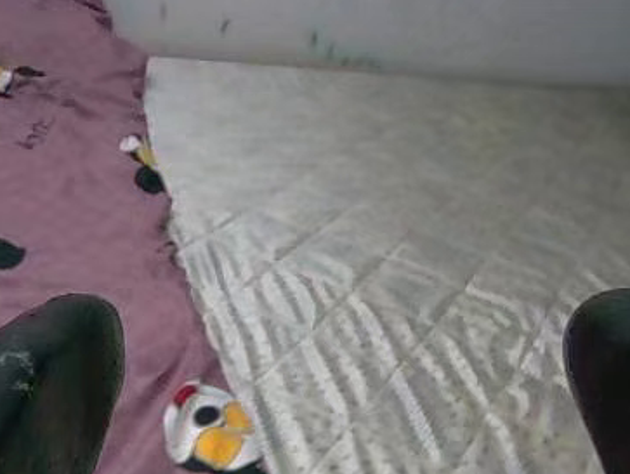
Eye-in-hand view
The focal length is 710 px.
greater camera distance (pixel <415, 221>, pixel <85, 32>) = Pixel <85, 32>
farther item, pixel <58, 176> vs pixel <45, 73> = Pixel <45, 73>
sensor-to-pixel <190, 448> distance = 20 inches
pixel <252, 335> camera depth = 26 inches
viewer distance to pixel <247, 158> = 39 inches
